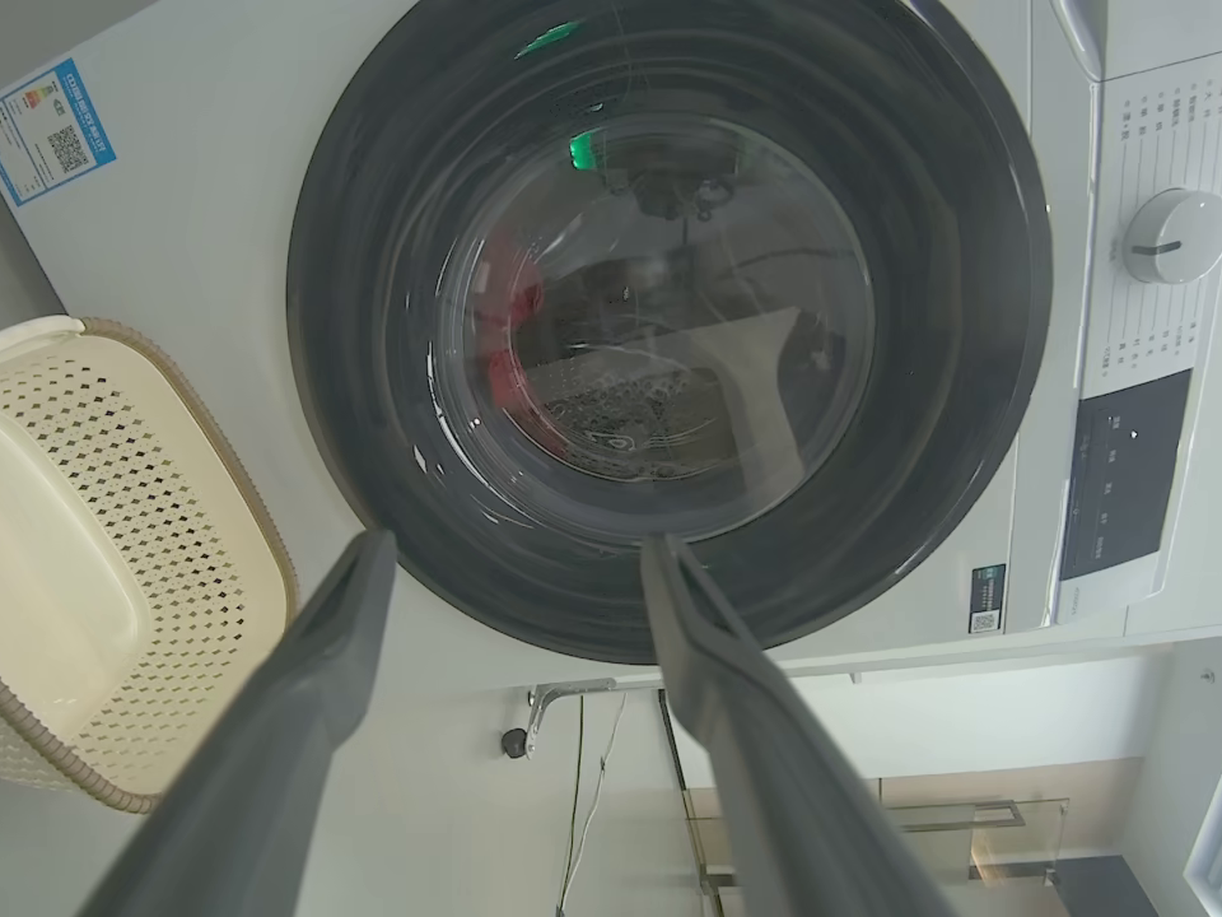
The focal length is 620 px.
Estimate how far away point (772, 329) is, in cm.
43.7
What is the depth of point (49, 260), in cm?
43.6
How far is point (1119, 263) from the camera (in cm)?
35.7
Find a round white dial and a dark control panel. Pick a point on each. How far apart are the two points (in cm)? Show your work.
Round white dial: pixel (1175, 236), depth ≈ 33.9 cm
Dark control panel: pixel (1122, 470), depth ≈ 41.7 cm
Difference in the image plane ≈ 13.9 cm
Depth difference = 41.7 - 33.9 = 7.8 cm
Straight-line distance = sqrt(difference in the image plane^2 + depth difference^2) = sqrt(13.9^2 + 7.8^2) = 15.9 cm
